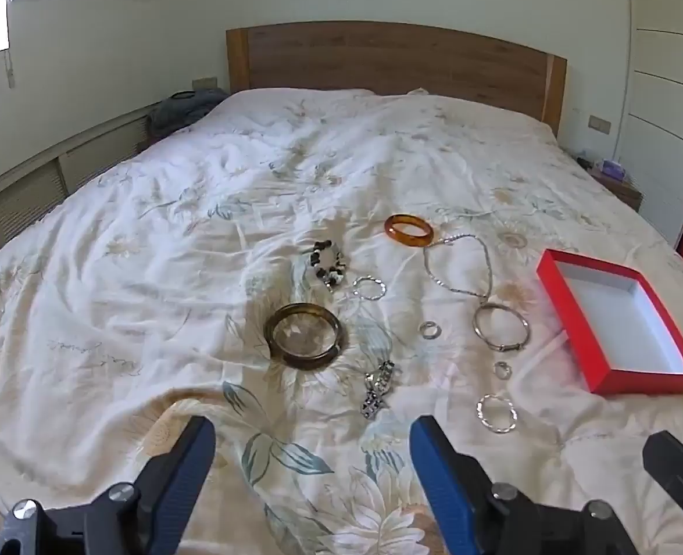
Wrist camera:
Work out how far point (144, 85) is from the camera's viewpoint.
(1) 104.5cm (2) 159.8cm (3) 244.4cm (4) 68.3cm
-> 2
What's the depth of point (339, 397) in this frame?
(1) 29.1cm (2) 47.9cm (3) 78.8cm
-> 1
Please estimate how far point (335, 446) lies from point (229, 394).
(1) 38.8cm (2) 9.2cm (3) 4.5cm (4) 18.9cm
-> 2
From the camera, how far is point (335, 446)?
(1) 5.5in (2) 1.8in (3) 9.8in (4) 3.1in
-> 3
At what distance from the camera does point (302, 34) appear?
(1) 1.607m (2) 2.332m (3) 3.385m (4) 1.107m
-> 1
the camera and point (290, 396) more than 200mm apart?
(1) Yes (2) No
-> 1
